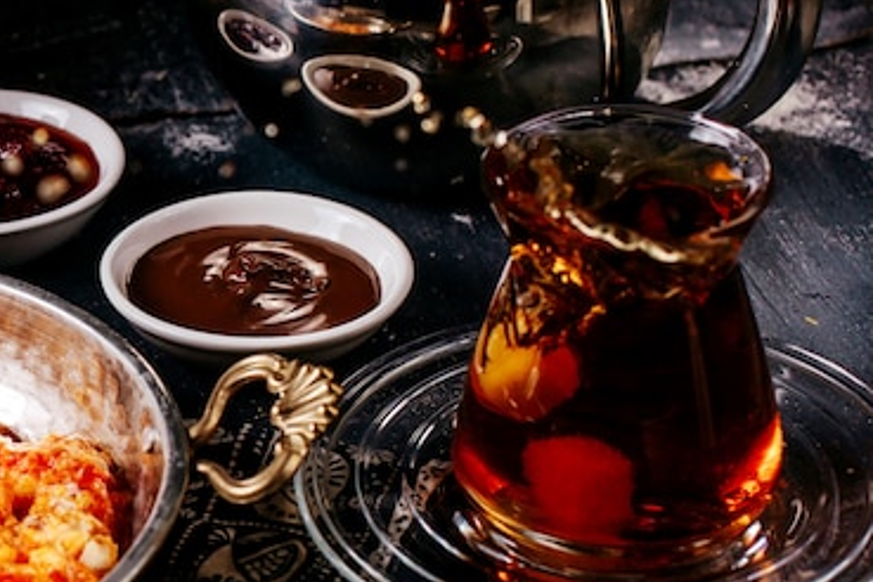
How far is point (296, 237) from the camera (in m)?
0.753
